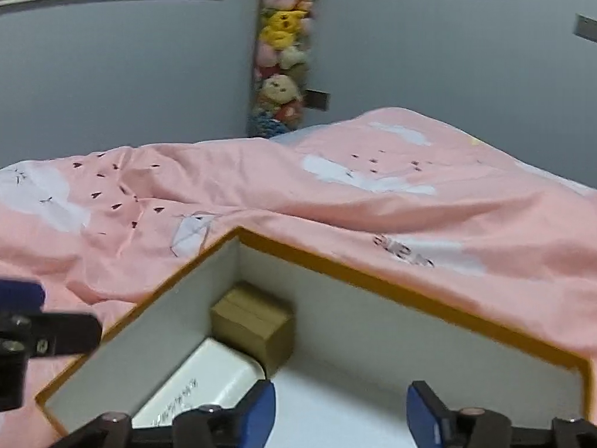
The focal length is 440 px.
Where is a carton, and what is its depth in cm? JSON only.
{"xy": [254, 328], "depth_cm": 36.3}
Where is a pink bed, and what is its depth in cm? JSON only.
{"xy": [467, 218], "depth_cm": 59.9}
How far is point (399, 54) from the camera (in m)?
1.821
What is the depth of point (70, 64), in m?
1.121
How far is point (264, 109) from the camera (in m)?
2.017
